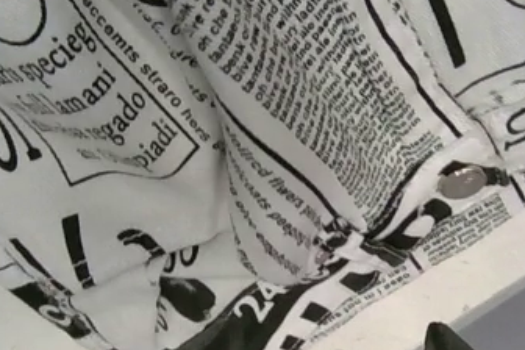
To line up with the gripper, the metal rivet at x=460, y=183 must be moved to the left in this image.
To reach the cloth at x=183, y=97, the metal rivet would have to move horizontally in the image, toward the left.
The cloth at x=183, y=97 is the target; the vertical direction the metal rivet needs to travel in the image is up.
